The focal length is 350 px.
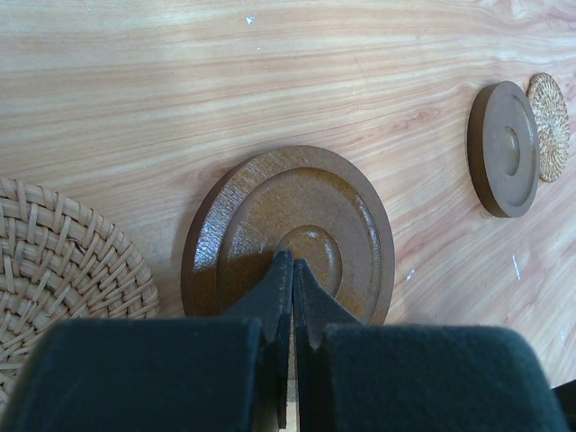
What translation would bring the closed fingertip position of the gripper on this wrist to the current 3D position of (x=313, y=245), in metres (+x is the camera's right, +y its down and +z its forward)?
(0.010, -0.007, 0.005)

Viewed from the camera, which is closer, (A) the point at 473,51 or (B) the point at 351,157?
(B) the point at 351,157

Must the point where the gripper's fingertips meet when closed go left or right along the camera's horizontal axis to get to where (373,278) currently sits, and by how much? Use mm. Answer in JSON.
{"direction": "right", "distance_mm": 40}

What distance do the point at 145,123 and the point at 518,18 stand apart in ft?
1.163

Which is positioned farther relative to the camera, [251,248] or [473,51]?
[473,51]

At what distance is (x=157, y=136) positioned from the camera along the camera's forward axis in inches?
4.95

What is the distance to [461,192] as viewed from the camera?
251mm

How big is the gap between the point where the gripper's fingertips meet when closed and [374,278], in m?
0.049

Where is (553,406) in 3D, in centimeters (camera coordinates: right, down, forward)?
(2.2, 1.6, 2.9)

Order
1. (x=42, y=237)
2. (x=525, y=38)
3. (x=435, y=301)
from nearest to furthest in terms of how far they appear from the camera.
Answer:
1. (x=42, y=237)
2. (x=435, y=301)
3. (x=525, y=38)

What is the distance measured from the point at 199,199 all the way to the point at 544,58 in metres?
0.395

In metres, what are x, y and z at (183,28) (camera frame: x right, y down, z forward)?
(-0.042, -0.072, 0.131)

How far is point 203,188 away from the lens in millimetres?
136

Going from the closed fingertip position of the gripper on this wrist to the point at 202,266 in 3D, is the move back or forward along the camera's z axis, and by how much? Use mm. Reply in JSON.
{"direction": "back", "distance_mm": 23}

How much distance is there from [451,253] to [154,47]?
21.6 centimetres

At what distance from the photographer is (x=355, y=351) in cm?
3.2

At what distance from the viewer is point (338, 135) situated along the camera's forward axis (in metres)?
0.179

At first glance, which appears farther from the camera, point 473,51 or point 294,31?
point 473,51

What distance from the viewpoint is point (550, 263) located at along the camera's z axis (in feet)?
1.173

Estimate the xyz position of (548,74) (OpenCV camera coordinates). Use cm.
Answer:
(25.3, -14.4, 34.5)

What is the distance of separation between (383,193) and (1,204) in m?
0.169

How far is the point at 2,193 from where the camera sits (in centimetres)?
9.4

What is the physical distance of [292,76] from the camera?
0.162 m

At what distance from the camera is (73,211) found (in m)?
0.105

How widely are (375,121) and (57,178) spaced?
0.506 feet

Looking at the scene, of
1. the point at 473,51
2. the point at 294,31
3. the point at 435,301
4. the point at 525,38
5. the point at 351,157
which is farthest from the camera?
the point at 525,38

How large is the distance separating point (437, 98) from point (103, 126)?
0.677 feet
